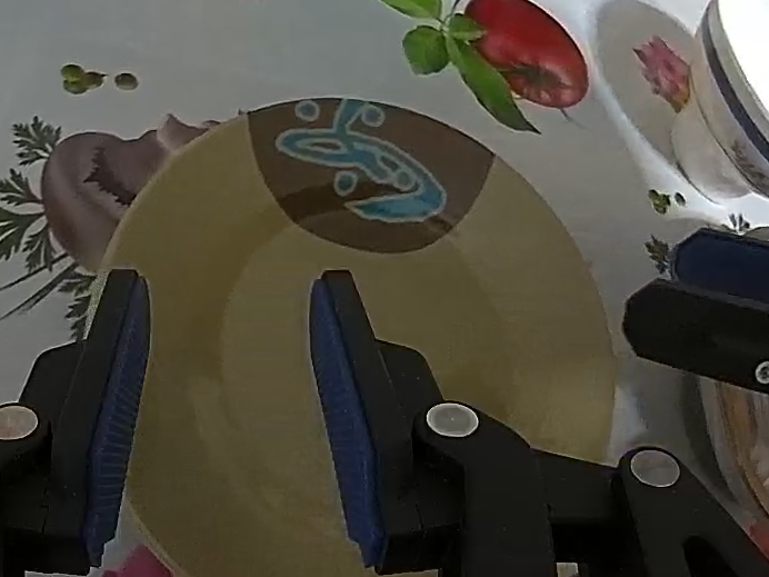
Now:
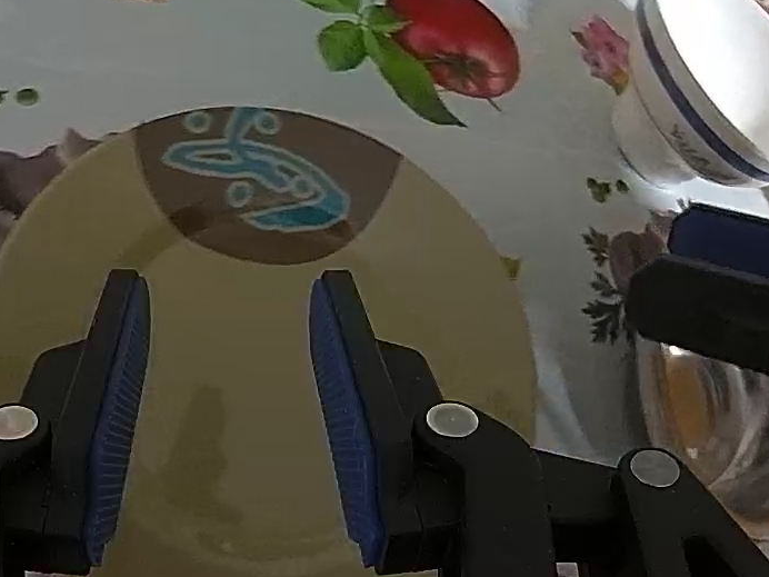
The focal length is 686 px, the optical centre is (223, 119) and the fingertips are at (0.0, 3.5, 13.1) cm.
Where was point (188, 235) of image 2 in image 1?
[296, 220]
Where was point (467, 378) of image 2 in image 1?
[553, 371]
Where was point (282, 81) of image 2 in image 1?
[371, 80]
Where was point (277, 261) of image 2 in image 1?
[379, 250]
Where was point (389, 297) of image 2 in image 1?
[480, 290]
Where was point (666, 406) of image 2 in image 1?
[726, 407]
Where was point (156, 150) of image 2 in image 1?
[268, 136]
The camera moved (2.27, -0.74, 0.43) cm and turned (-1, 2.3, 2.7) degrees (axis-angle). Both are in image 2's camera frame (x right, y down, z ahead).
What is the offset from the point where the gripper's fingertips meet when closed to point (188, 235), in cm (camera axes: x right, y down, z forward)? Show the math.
Match in image 1: (296, 220)
Lens distortion: small
Corrected for the turn = (296, 220) rotated by (1, -2.3, -2.7) degrees = (272, 205)
Disparity in x = 272 - 188 = 84 px
Pixels from centre = 272 - 223 = 49 px
Depth = (focal length · move right - pixels from centre · move ahead) / disparity = (686 · 2.27 - 49 · 0.43) / 84 = (1557.22 - 21.07) / 84 = 1536.15 / 84 = 18.3 cm
Right of the camera = (x - centre x) · depth / focal length = (188 - 223) · 18.3 / 686 = -0.9 cm
Down from the camera = (y - centre y) · depth / focal length = (235 - 119) · 18.3 / 686 = 3.1 cm
Offset = (right, down, depth) - fingertips = (-0.9, 3.1, 18.3) - (0.0, 3.5, 13.1) = (-0.9, -0.4, 5.2) cm
Between the fingers? no
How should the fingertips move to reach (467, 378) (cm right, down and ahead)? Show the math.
Match in image 1: (553, 371)
Lens distortion: too large to triangulate
Depth ≈ 17.4 cm
Right of the camera ≈ 6.8 cm
Down from the camera ≈ 7.3 cm
Offset = (right, down, depth) - fingertips = (6.8, 7.3, 17.4) - (0.0, 3.5, 13.1) = (6.8, 3.8, 4.3) cm
Between the fingers? no
